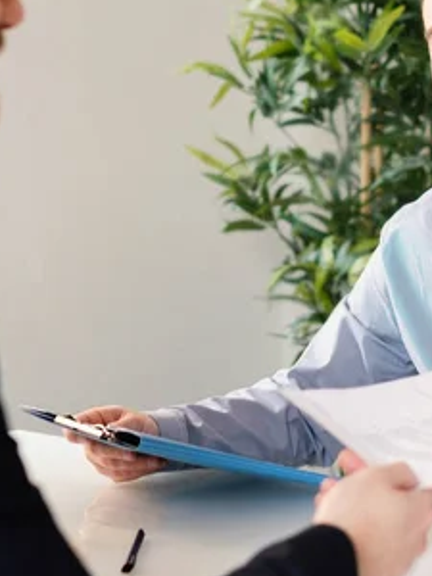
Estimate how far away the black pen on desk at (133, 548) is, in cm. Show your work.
Edges: (143, 529), (124, 574)
True span ≈ 4.5 cm
Apparent span = √((143 - 124)² + (574 - 529)²) = 49 px
Focal length ≈ 1490 px
Depth = focal length · true span / apparent span = 1490 · 4.5 / 49 = 136.8 cm
